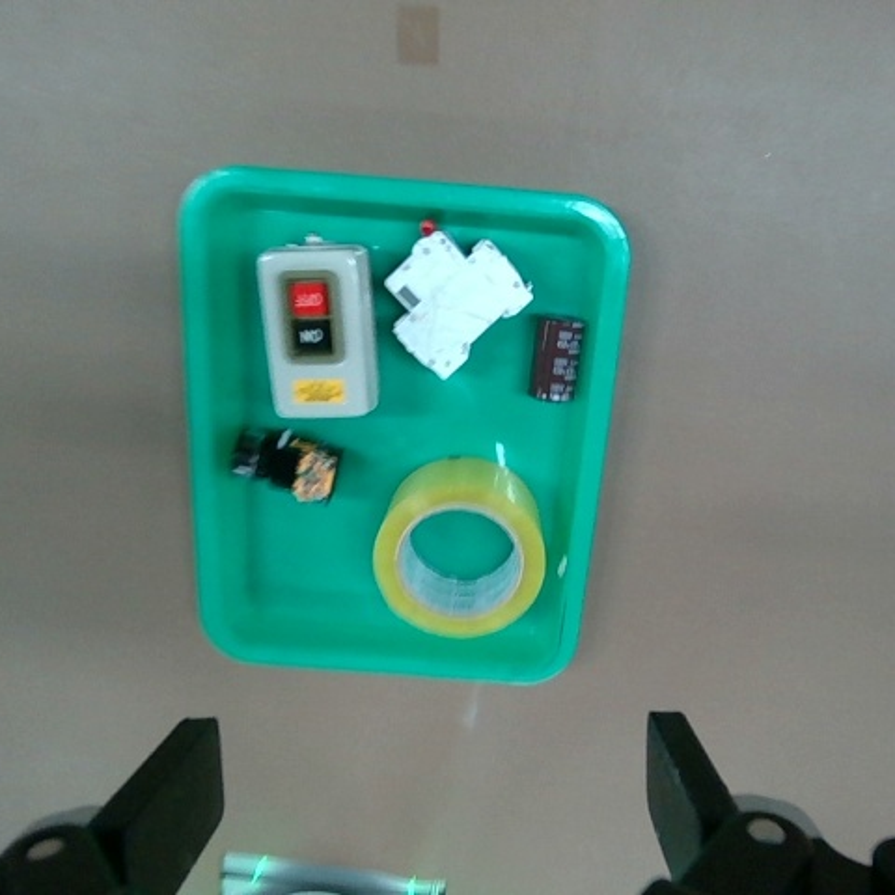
Pushing it toward the image centre, which direction does the green tray located at (284,569) go: left or right? Answer: right
If a sorter got both items wrong, which would it have put in the 'small' bin: the green tray located at (284,569) or the tape? Answer: the green tray
